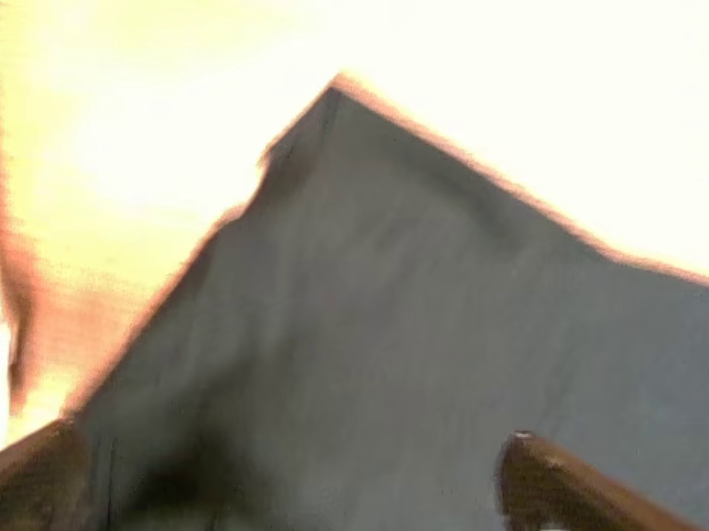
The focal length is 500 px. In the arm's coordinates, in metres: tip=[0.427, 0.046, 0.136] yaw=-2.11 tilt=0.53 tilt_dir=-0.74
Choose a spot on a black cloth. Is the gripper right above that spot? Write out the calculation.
Black cloth: pixel (392, 323)
Where the gripper would land: (257, 362)
Gap right in the image ≈ 0.067 m
Gap up in the image ≈ 0.019 m
Image right, in the arm's axes = (cos(yaw), sin(yaw)) = (cos(-2.11), sin(-2.11)) = (-0.513, -0.858)
Image up, in the arm's axes = (-sin(yaw), cos(yaw)) = (0.858, -0.513)
Move = gap right × image right + gap up × image up = 0.067 × (-0.513, -0.858) + 0.019 × (0.858, -0.513) = (-0.018, -0.067) m
New position = tip + move = (0.427, 0.046) + (-0.018, -0.067) = (0.409, -0.021) m
Distance to move = √((-0.018)² + (-0.067)²) = 0.069 m
Lined up (within 0.02 m)? 0.069 ≥ 0.02, so no
